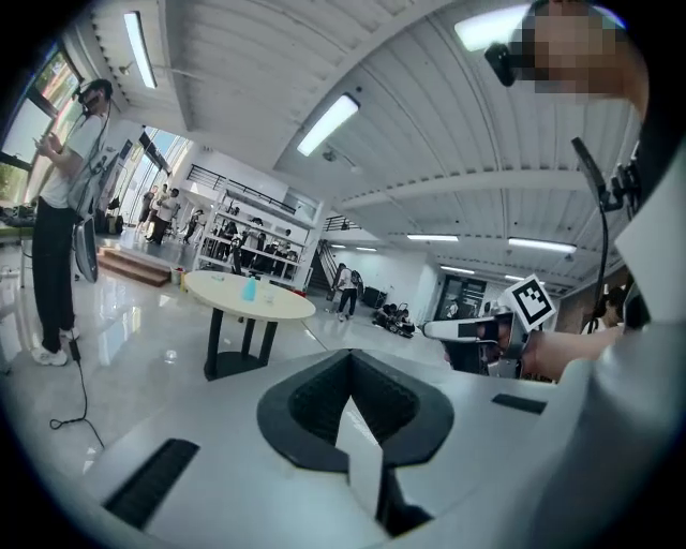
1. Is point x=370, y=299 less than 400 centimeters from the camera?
No
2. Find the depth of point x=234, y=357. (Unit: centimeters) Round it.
122 centimeters
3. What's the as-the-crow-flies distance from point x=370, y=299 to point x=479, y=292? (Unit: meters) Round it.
4.26 meters
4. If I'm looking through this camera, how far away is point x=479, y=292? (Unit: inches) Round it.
201 inches
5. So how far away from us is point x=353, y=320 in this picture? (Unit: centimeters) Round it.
437 centimeters
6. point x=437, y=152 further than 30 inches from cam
Yes
